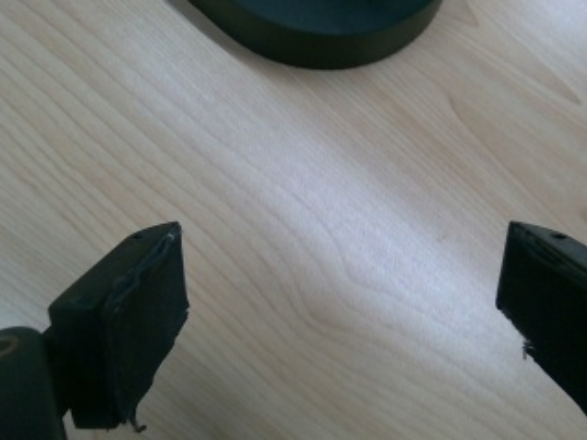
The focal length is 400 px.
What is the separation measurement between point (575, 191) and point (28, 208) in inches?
10.75

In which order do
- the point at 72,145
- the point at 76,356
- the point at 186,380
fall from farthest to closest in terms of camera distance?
the point at 72,145, the point at 186,380, the point at 76,356

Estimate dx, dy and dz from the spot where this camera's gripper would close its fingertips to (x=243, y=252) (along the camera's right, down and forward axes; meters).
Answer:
(-0.036, 0.009, 0.078)

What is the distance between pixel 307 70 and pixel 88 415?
0.187 m

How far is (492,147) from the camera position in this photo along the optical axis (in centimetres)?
20.7

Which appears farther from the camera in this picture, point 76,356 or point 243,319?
point 243,319

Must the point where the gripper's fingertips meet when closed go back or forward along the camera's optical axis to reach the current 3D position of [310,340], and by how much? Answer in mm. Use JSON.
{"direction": "forward", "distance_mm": 71}

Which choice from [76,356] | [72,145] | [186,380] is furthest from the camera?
[72,145]

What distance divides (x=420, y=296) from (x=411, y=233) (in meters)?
0.030

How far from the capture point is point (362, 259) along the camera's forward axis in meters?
0.191

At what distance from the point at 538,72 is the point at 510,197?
78 millimetres

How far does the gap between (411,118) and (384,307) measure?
0.326ft

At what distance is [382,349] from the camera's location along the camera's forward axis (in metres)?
0.183

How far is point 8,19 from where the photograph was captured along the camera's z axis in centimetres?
21.1

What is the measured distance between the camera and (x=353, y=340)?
7.22 inches

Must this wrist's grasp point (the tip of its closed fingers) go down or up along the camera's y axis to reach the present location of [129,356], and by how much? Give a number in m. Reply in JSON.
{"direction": "down", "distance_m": 0.017}

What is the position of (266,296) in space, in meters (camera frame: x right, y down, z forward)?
(-0.012, 0.035, 0.186)

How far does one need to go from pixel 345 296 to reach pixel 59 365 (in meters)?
0.138

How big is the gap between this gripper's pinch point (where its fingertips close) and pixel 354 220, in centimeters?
8.5

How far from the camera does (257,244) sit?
0.626ft

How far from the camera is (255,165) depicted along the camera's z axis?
0.653 ft

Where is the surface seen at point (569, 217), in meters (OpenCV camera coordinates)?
(0.143, -0.001, 0.200)

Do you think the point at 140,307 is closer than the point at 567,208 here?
Yes

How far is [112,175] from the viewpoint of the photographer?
0.195 meters

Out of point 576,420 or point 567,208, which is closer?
point 576,420

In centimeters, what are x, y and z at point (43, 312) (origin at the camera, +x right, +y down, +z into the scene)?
(-11.1, 4.1, 18.1)

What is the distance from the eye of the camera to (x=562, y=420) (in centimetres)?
17.9
